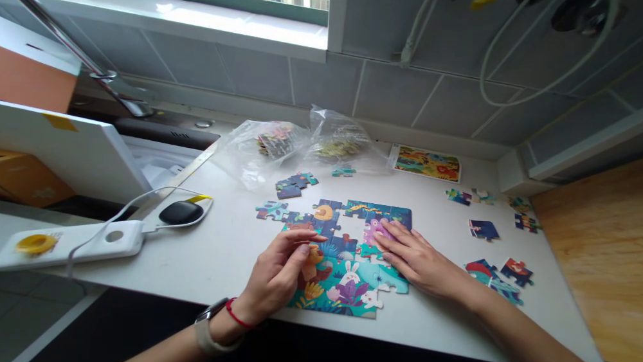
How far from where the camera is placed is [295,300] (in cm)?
27.2

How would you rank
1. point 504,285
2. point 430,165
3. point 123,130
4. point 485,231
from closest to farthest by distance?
point 504,285 < point 485,231 < point 430,165 < point 123,130

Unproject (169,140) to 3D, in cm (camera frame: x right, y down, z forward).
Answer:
(-40.6, -14.3, 60.5)

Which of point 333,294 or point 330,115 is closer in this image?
point 333,294

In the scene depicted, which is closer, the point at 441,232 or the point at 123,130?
the point at 441,232

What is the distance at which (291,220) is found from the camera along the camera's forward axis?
0.37 metres

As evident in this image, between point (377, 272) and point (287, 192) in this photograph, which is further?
point (287, 192)

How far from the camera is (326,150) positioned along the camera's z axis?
46.4 cm

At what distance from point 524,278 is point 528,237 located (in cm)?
11.1

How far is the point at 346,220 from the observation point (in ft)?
1.21

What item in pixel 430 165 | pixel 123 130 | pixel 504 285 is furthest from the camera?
pixel 123 130

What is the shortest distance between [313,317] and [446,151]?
546 mm

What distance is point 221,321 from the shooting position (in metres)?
0.22

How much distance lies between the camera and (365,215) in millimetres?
374

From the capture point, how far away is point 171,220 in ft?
1.16

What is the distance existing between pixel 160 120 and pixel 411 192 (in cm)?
66.9

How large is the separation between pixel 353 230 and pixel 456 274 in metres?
0.17

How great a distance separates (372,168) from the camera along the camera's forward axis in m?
0.46

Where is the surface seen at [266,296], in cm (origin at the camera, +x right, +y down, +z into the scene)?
(-6.2, 17.6, 22.3)

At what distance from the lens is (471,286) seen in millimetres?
222

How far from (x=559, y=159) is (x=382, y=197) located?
339 millimetres

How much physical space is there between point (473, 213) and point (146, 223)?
1.949 feet

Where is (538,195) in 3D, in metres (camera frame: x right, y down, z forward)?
(0.489, 0.042, 0.395)
